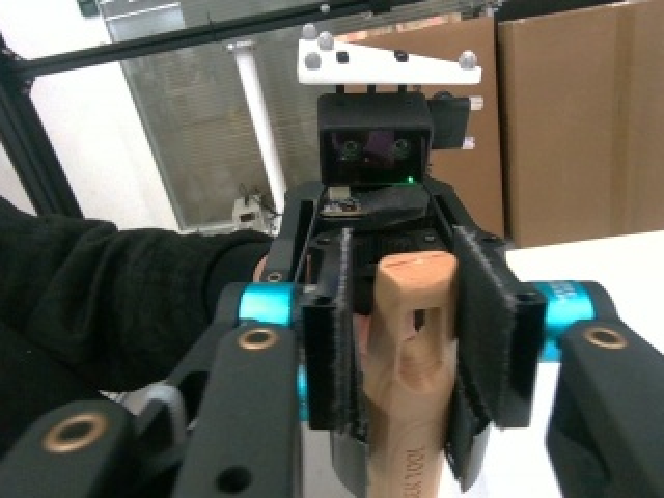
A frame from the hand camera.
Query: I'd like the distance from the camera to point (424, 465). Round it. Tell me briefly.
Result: Approximately 10 cm.
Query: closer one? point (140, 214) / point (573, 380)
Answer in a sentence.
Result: Point (573, 380) is the nearer one.
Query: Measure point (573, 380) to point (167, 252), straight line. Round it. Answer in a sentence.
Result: It comes to 33 cm.
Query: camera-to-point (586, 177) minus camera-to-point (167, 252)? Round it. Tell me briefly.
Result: About 134 cm.
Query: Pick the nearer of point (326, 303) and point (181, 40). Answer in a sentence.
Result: I'd say point (326, 303).
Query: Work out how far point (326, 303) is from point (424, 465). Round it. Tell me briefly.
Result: Roughly 5 cm in a straight line.
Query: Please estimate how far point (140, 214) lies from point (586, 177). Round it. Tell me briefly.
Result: Around 246 cm, point to point.
